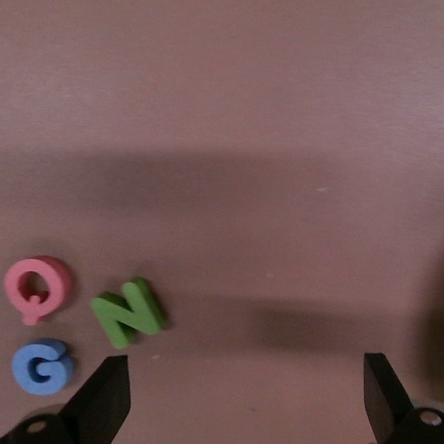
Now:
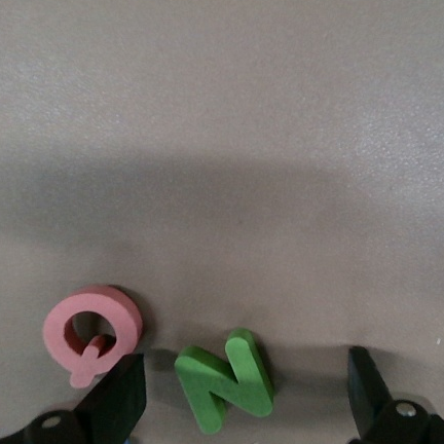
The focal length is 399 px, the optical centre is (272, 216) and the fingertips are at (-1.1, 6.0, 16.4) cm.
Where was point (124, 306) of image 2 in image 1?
[56, 269]
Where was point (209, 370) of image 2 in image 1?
[114, 306]
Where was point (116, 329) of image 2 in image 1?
[50, 284]
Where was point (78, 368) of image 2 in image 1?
[27, 311]
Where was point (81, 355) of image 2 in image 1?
[29, 301]
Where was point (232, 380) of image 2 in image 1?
[130, 311]
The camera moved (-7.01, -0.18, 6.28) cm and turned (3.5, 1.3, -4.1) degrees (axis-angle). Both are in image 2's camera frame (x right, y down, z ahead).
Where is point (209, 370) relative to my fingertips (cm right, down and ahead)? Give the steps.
Match in image 1: (114, 306)
Lens distortion: small
Corrected for the turn = (114, 306) rotated by (-3.5, -1.3, 4.1) degrees = (94, 321)
Disparity in x = 94 − 209 = -115 px
Pixels from centre = 94 − 272 = -178 px
Depth = (focal length × move right − pixels from centre × move ahead) / disparity = (399 × (-7.01) − (-178) × 6.28) / (-115) = (-2796.99 − (-1117.84)) / (-115) = -1679.15 / (-115) = 14.6 cm
Right of the camera = (x − centre x) × depth / focal length = (209 − 272) × 14.6 / 399 = -2.3 cm
Down from the camera = (y − centre y) × depth / focal length = (370 − 216) × 14.6 / 399 = 5.6 cm
From the fingertips = (right, down, depth) − fingertips = (-2.3, 5.6, 14.6) − (-1.1, 6.0, 16.4) = (-1.2, -0.4, -1.8) cm
If I closed now, would that point be between the fingertips? yes
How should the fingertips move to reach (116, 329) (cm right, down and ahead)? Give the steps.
Match in image 1: (50, 284)
Lens distortion: small
Corrected for the turn = (50, 284) rotated by (-3.5, -1.3, 4.1) degrees = (30, 294)
Disparity in x = 30 − 116 = -86 px
Pixels from centre = 30 − 272 = -242 px
Depth = (focal length × move right − pixels from centre × move ahead) / disparity = (399 × (-7.01) − (-242) × 6.28) / (-86) = (-2796.99 − (-1519.76)) / (-86) = -1277.23 / (-86) = 14.9 cm
Right of the camera = (x − centre x) × depth / focal length = (116 − 272) × 14.9 / 399 = -5.8 cm
Down from the camera = (y − centre y) × depth / focal length = (329 − 216) × 14.9 / 399 = 4.2 cm
From the fingertips = (right, down, depth) − fingertips = (-5.8, 4.2, 14.9) − (-1.1, 6.0, 16.4) = (-4.7, -1.8, -1.5) cm
If I closed now, would that point be between the fingertips? no
